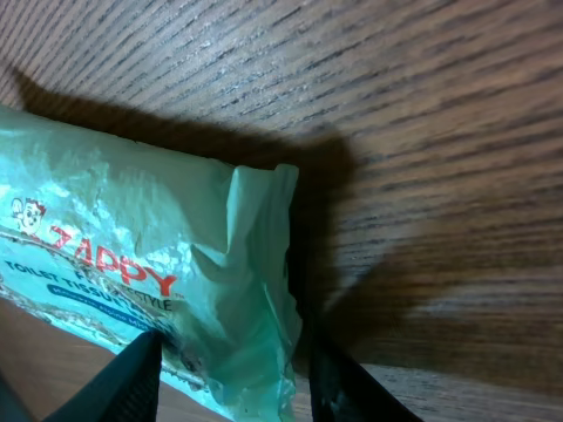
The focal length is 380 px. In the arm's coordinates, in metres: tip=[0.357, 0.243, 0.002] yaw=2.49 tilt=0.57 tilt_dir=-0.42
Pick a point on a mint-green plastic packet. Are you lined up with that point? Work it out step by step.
Mint-green plastic packet: pixel (128, 232)
Going straight down, the gripper lands at: (234, 349)
Gap right in the picture: about -0.016 m
Gap up in the picture: about 0.037 m
Picture right, in the arm's axes = (cos(yaw), sin(yaw)) = (cos(2.49), sin(2.49)) = (-0.795, 0.606)
Picture up, in the arm's axes = (-sin(yaw), cos(yaw)) = (-0.606, -0.795)
Move = gap right * picture right + gap up * picture up = -0.016 * (-0.795, 0.606) + 0.037 * (-0.606, -0.795) = (-0.010, -0.039) m
New position = tip + move = (0.357, 0.243) + (-0.010, -0.039) = (0.347, 0.204) m
Distance to move = sqrt((-0.010)^2 + (-0.039)^2) = 0.040 m
Lined up (within 0.02 m)? 0.040 >= 0.02, so no
